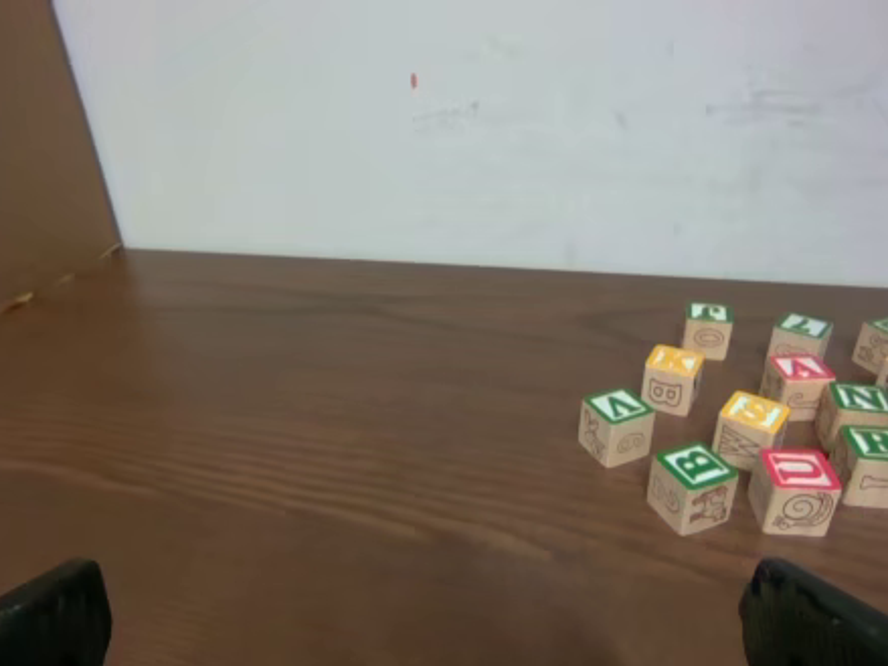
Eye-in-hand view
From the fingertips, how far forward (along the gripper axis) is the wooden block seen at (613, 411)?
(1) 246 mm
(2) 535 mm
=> (1) 246 mm
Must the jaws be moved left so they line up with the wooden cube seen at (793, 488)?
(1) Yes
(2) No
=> (2) No
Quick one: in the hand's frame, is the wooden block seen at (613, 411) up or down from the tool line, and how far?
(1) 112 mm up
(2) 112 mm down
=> (2) 112 mm down
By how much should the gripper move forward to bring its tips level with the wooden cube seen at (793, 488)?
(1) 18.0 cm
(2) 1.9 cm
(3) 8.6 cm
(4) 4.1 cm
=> (1) 18.0 cm
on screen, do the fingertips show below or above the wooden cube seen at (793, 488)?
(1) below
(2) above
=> (1) below
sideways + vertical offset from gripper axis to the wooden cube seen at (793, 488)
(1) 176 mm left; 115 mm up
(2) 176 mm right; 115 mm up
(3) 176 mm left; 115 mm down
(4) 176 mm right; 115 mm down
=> (4) 176 mm right; 115 mm down
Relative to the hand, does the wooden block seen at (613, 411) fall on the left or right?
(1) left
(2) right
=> (2) right
